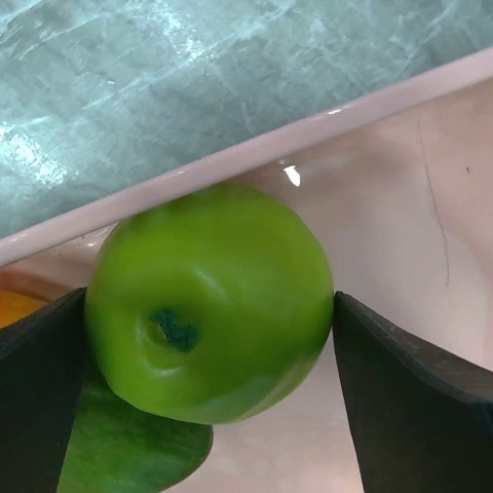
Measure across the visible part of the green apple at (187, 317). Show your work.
Actual size ≈ 7.2 cm
Endpoints: (93, 353), (328, 265)
Size in the image = sqrt((328 - 93)^2 + (353 - 265)^2) = 251 px
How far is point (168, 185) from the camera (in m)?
0.094
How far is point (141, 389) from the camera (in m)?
0.117
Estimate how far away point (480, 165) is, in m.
0.175
